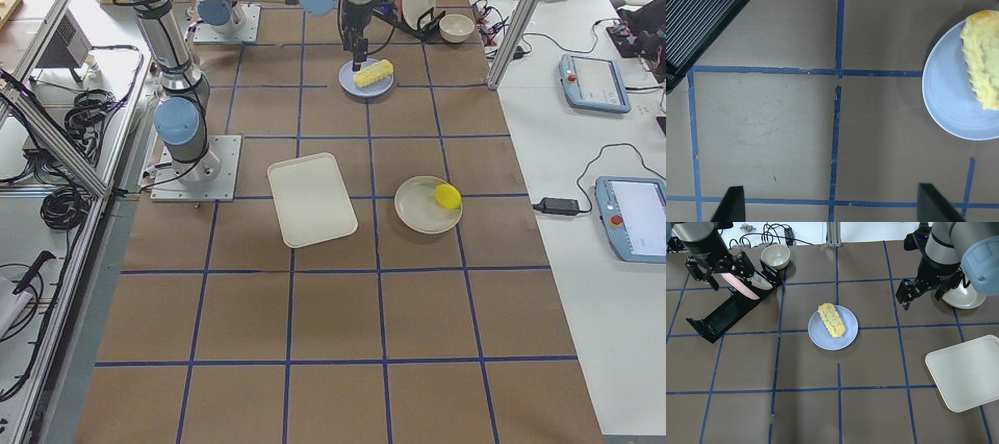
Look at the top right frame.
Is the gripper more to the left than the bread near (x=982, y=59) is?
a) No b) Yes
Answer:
b) Yes
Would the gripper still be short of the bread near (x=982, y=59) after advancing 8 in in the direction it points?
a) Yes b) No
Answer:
a) Yes
